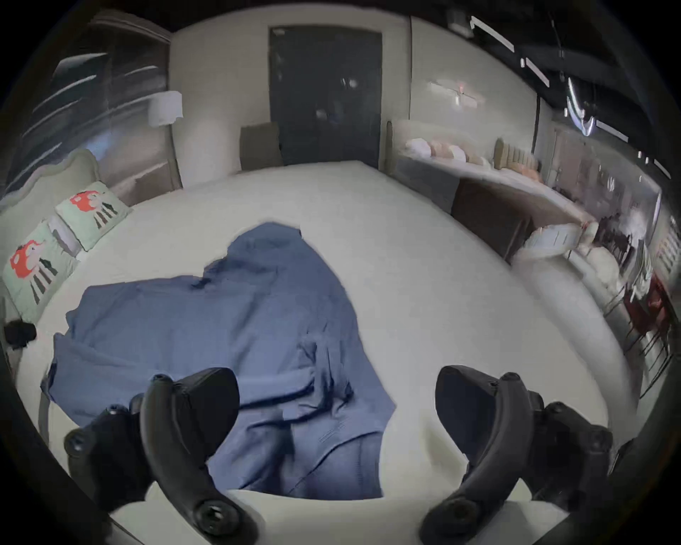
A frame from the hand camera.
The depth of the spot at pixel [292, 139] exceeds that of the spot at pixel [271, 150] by 70.0 centimetres.
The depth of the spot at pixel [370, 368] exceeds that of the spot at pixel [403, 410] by 3.3 centimetres.
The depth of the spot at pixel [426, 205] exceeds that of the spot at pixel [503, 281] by 27.0 centimetres.
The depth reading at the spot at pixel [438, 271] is 32.2 centimetres.
